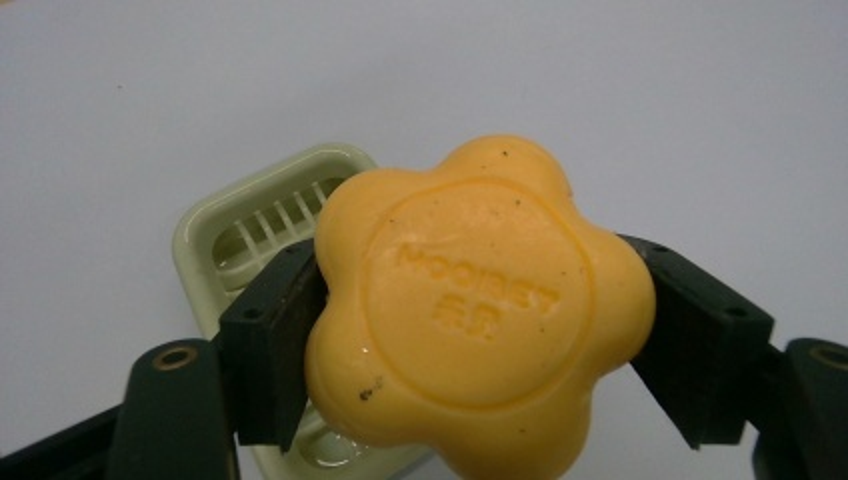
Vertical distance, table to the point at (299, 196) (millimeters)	20
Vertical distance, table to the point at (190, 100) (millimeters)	0
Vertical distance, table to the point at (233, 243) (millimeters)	15
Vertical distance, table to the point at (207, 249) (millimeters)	24
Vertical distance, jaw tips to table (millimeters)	77
